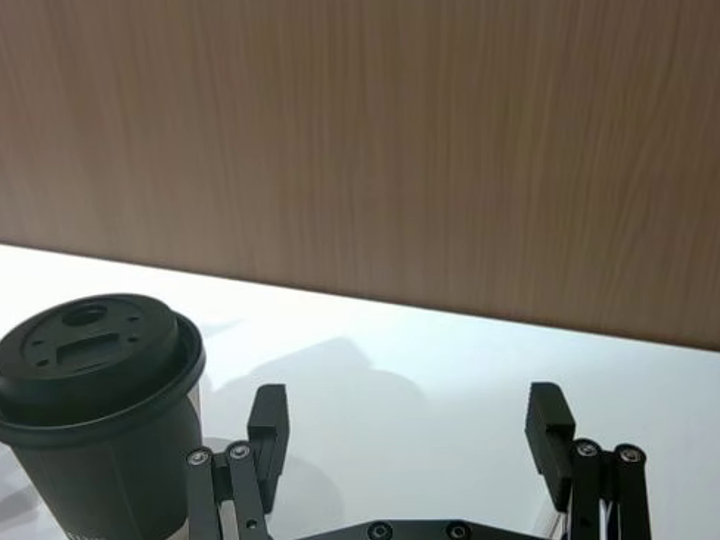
- estimated depth of the surface at column 173, row 186: 49.5 cm.
- the surface at column 118, row 126 depth estimate: 48.6 cm.
- the surface at column 244, row 229 depth estimate: 49.0 cm.
